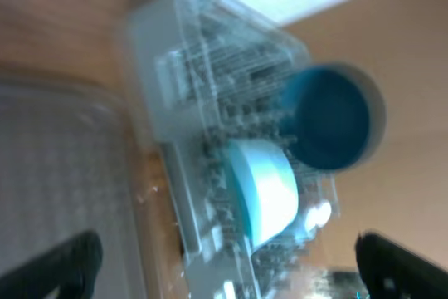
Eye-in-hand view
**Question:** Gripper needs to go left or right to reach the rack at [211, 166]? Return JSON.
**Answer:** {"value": "left"}

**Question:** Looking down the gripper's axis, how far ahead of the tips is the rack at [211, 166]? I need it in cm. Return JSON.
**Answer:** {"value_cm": 21.1}

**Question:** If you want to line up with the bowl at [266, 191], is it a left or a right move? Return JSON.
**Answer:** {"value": "right"}

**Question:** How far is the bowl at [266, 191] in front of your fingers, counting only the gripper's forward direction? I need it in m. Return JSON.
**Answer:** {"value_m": 0.182}

